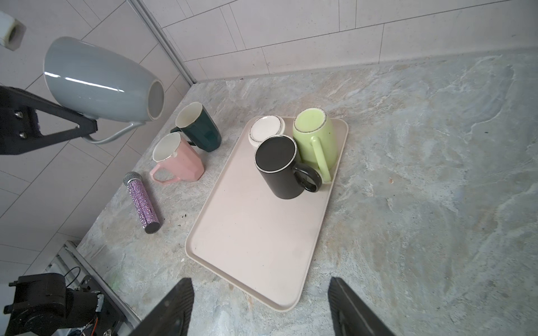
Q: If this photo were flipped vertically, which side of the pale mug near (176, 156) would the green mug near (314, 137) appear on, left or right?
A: right
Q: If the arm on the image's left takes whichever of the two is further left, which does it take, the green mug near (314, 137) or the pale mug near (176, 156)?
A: the pale mug
